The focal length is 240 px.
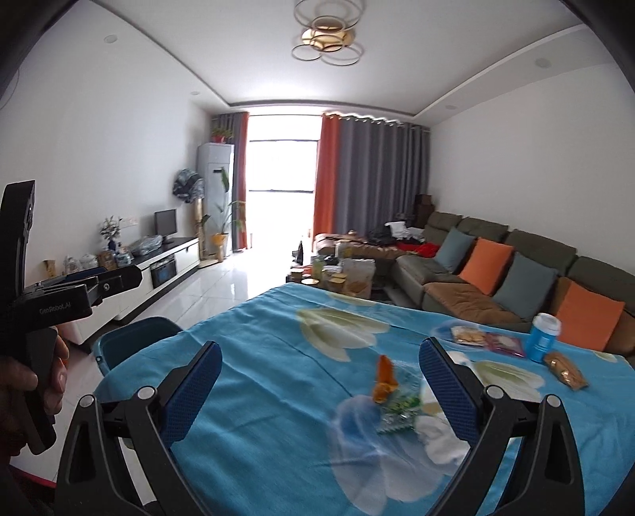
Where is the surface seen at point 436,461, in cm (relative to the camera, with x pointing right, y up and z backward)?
(11.2, -17.9, -16.3)

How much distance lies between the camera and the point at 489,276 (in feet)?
5.313

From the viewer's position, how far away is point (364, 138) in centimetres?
365.1

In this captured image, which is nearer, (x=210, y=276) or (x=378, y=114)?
(x=210, y=276)

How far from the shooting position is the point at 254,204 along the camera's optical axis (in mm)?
4157

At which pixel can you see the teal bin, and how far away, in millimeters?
(135,337), 421 millimeters

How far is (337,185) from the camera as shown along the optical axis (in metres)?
3.888

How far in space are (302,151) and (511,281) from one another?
12.332 ft

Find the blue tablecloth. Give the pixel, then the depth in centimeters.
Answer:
(278,381), 27.4 centimeters

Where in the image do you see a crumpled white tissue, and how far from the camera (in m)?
(441, 433), 0.192 m

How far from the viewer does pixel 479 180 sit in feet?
7.744

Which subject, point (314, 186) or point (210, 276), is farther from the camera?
point (314, 186)

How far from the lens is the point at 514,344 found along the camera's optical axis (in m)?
0.344

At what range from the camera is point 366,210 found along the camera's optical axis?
4.038m

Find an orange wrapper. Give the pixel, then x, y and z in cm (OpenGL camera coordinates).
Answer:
(383,381), at (7.7, -13.1, -27.2)

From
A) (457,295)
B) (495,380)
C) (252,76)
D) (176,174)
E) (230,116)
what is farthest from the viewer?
(230,116)

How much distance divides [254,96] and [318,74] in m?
1.193

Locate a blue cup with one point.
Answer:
(542, 337)

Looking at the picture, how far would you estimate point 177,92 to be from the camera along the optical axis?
211.4 centimetres

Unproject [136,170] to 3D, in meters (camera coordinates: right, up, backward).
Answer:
(-1.959, 1.113, -1.865)

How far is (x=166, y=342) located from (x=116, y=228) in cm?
215.6

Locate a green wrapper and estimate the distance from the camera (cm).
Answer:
[399,409], 22.2 cm

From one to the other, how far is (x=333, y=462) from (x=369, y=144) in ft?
14.211
